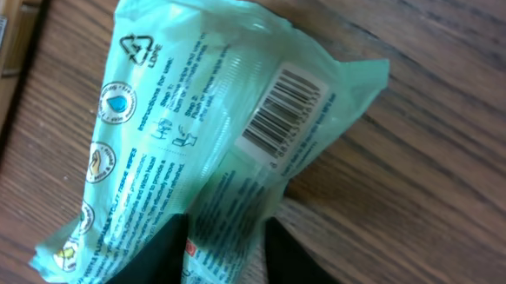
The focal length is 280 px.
how far to the green packet near <230, 98> from gripper tips in each direction
Round it.
right 0 cm, up 4 cm, forward 1 cm

